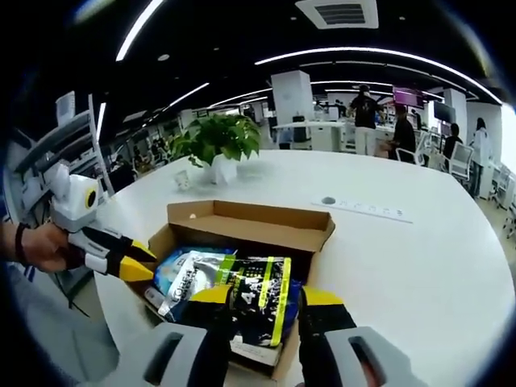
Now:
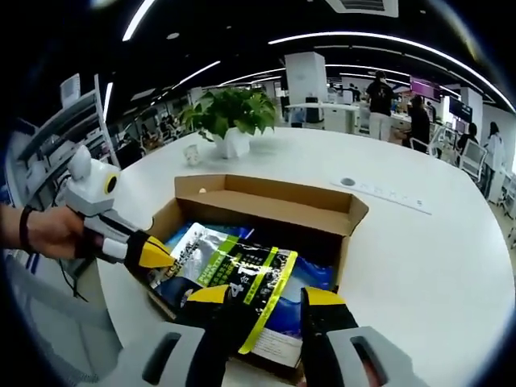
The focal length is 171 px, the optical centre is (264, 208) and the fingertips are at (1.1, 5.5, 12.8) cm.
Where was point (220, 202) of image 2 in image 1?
[209, 227]
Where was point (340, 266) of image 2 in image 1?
[310, 280]
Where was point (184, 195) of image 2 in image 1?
[176, 221]
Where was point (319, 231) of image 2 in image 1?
[292, 249]
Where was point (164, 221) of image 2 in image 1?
[159, 245]
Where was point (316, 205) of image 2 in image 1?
[295, 226]
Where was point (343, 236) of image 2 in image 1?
[313, 252]
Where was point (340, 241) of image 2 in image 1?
[311, 257]
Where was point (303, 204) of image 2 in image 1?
[283, 225]
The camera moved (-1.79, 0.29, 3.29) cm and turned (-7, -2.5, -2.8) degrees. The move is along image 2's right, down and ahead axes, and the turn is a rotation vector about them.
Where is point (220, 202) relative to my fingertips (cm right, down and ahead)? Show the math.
Match in image 1: (209, 227)
Lens distortion: small
Corrected for the turn = (209, 227) rotated by (7, 2.5, 2.8) degrees = (217, 203)
Shift in x = 217 - 220 = -3 px, too small to triangulate
Depth by eye ~ 26.9 cm
Right of the camera ~ -7.2 cm
Down from the camera ~ -0.9 cm
Offset = (right, down, depth) - fingertips = (-7.2, -0.9, 26.9) - (1.1, 5.5, 12.8) = (-8.3, -6.4, 14.1) cm
Would closing now pinch that exact spot? no
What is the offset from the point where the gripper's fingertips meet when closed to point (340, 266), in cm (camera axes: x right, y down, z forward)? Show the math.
Match in image 1: (310, 280)
Lens distortion: too large to triangulate
Depth by eye ~ 13.7 cm
Right of the camera ~ 6.8 cm
Down from the camera ~ 5.3 cm
Offset = (right, down, depth) - fingertips = (6.8, 5.3, 13.7) - (1.1, 5.5, 12.8) = (5.7, -0.2, 0.9) cm
Would closing now pinch that exact spot? no
